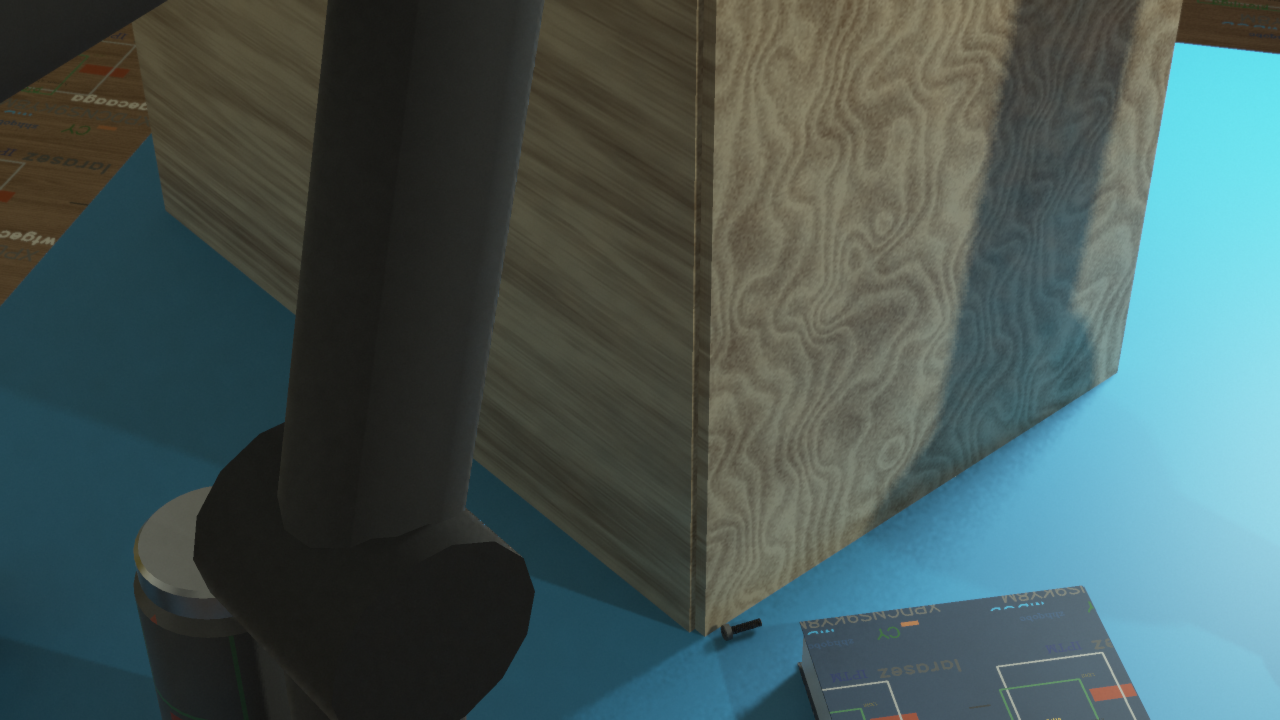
### How far does the bolt seen at (739, 628) lie from the point of view of this shot?
About 92.3 centimeters

### Is it the case that the surface at (316, 321) lies farther from the camera than the surface at (568, 453)? (yes/no)
No

### Could you figure out which of the surface at (131, 54) and the surface at (1116, 218) is farther away?
The surface at (131, 54)

### what depth is the surface at (104, 210) at
About 121.4 centimeters

### how far the bolt seen at (739, 628) from the surface at (568, 453)
About 11.5 centimeters

### Is the separation between the surface at (257, 409) and the camera under 70 centimeters? (yes/no)
No

### Are the camera and the surface at (1049, 84) separated by more than 50 centimeters? (yes/no)
Yes

### Distance from the surface at (1116, 218) to the surface at (1049, 84)?
About 12.4 centimeters

